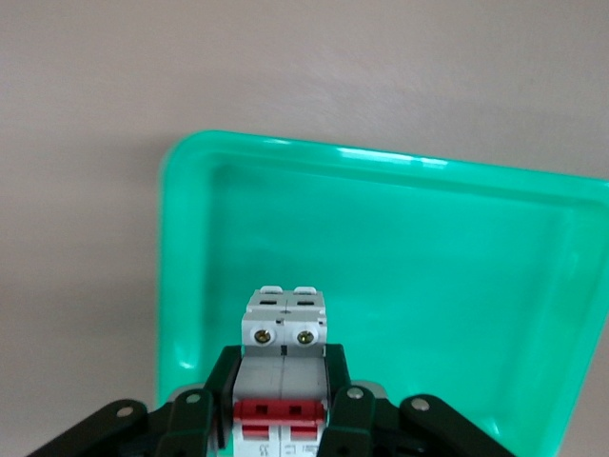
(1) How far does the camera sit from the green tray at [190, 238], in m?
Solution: Approximately 0.274 m.
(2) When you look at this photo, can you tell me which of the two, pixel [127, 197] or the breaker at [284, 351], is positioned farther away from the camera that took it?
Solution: It would be pixel [127, 197].
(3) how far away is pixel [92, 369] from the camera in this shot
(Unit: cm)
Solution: Approximately 31.5 cm.
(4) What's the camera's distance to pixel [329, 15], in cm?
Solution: 24.5 cm or so.
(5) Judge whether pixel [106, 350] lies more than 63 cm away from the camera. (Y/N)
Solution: N.
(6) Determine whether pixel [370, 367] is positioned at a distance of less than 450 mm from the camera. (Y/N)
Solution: Y.
